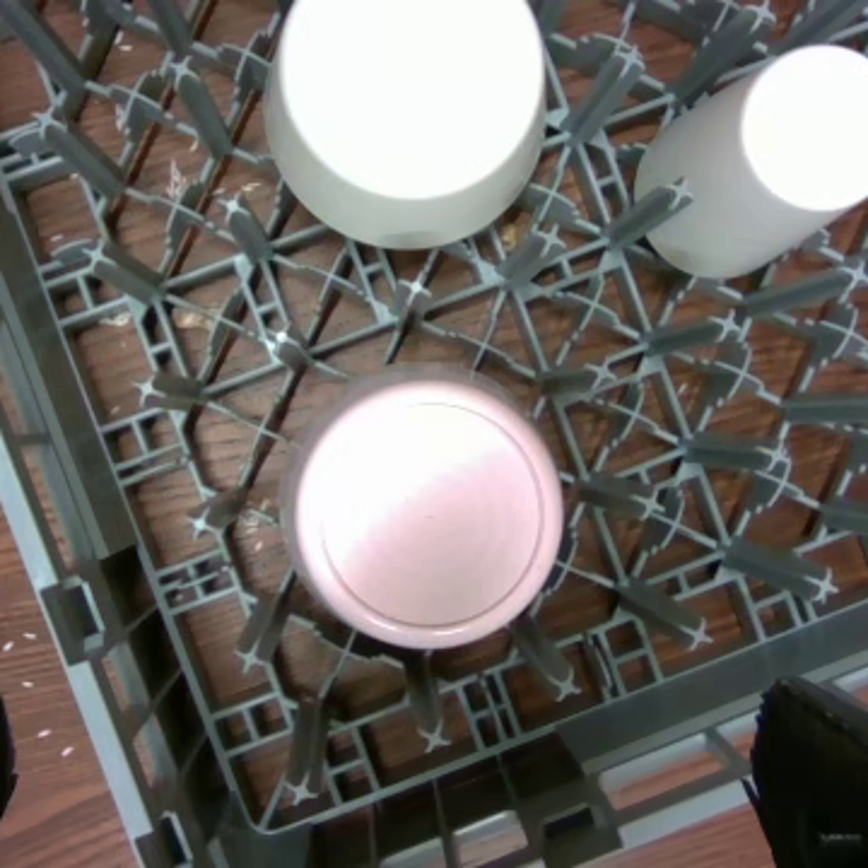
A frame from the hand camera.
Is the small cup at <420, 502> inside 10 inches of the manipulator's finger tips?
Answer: yes
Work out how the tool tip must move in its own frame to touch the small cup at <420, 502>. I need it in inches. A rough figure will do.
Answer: right: 1 inch, then down: 3 inches, then forward: 7 inches
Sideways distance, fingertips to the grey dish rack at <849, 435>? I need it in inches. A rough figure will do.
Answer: right: 9 inches
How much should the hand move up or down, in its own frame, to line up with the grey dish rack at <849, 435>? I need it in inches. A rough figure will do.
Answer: down: 3 inches
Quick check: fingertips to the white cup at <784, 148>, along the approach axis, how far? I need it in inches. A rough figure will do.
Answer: 8 inches
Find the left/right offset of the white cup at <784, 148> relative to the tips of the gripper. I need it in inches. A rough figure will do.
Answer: right: 5 inches
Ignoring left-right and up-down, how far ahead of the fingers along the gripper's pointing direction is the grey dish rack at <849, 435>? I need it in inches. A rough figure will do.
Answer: 11 inches
